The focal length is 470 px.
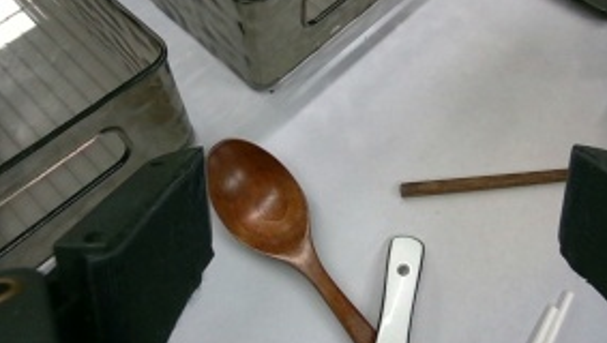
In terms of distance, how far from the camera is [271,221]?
0.777 feet

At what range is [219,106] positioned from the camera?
27.1 centimetres

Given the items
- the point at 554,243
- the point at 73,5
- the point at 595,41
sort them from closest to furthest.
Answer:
the point at 554,243 → the point at 73,5 → the point at 595,41

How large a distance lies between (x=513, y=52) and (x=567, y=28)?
0.05 m

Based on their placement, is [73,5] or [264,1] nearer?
[264,1]

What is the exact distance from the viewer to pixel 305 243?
0.757 feet

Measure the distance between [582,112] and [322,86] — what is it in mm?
162

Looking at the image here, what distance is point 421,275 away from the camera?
9.25 inches

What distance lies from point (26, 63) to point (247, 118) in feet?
0.43

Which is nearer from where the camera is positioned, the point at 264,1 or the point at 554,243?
the point at 264,1

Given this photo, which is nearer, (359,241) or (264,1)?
(264,1)

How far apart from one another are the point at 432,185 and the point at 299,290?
8.9 cm

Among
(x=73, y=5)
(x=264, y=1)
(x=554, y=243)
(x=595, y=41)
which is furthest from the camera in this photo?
(x=595, y=41)

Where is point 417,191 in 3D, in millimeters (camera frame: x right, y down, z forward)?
(62, 11, 248)

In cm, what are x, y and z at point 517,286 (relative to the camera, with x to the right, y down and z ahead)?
(11.0, 5.9, 23.2)

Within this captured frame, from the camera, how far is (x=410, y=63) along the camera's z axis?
0.930 feet

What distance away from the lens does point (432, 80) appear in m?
0.28

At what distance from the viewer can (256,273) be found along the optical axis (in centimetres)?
23.6

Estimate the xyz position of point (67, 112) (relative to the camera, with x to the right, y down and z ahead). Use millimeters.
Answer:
(-129, -33, 267)

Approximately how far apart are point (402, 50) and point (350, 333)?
0.562 ft

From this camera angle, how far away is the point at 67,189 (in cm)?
25.0

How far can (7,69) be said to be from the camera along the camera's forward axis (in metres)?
0.28

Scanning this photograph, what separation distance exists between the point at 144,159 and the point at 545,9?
0.28 meters
